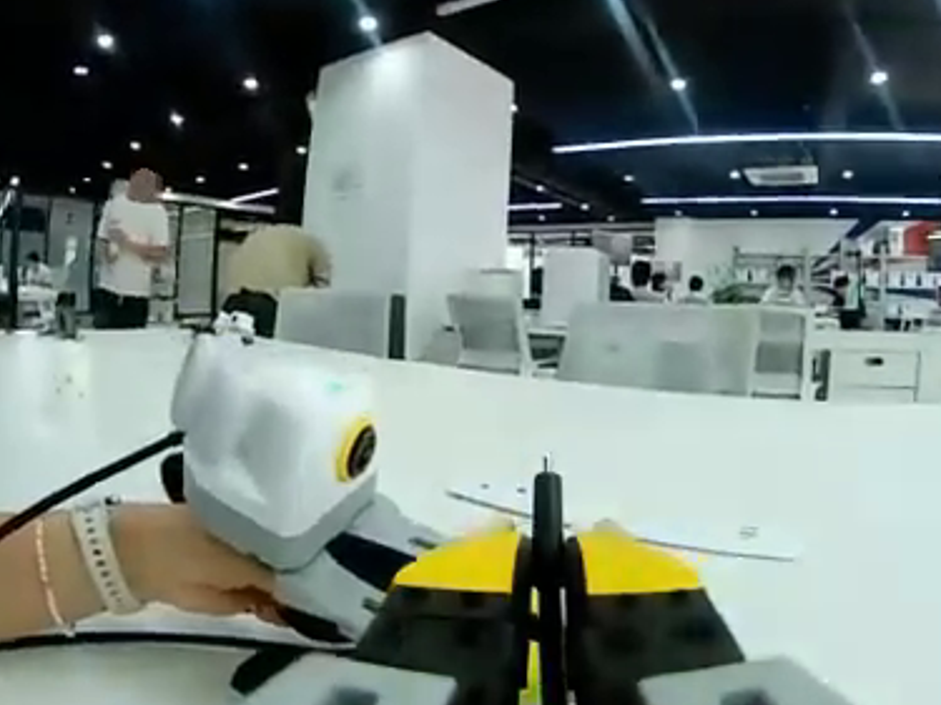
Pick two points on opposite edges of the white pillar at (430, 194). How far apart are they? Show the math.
Actual size ≈ 142.8 cm
Endpoints: (307, 188), (508, 198)
Size in the image = sqrt((508 - 307)^2 + (198 - 188)^2) = 201 px
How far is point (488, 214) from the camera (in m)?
3.666
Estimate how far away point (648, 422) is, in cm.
74.1
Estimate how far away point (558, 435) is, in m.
0.669
